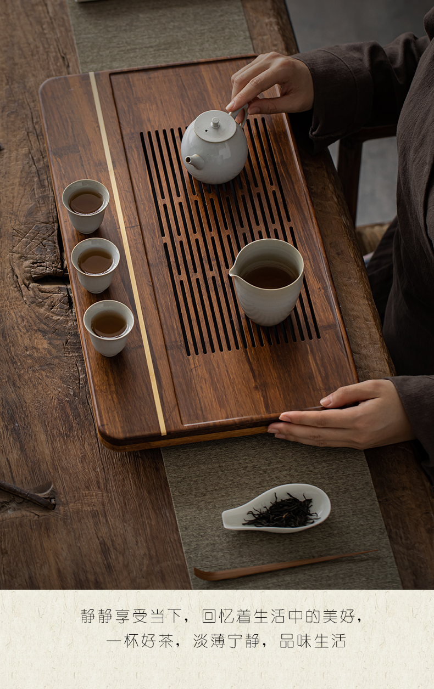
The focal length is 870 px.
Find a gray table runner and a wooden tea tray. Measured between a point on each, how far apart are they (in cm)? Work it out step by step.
Gray table runner: at (258, 474), depth ≈ 98.7 cm
Wooden tea tray: at (189, 260), depth ≈ 106.3 cm
Gap in the image plane ≈ 26.2 cm
Depth gap = 106.3 - 98.7 = 7.6 cm
Distance = √(gap in the image plane² + depth gap²) = √(26.2² + 7.6²) = 27.3 cm
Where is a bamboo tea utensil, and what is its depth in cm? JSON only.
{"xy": [267, 567], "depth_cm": 94.3}
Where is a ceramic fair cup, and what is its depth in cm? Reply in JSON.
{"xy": [260, 296], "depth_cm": 96.3}
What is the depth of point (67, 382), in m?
1.035
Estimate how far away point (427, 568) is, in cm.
95.6
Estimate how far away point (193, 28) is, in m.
1.285
